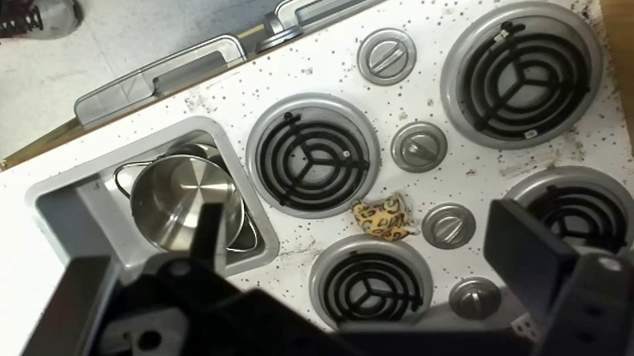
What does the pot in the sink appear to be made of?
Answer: Shiny metal
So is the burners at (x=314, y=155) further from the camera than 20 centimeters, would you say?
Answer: Yes
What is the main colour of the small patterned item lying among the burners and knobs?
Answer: It is mainly yellow with dark markings.
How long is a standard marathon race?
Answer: A standard marathon is about 42.195 kilometres long.
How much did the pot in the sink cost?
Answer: The photo can't tell us what the pot cost.
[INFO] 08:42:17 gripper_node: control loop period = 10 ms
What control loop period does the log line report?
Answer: 10 ms
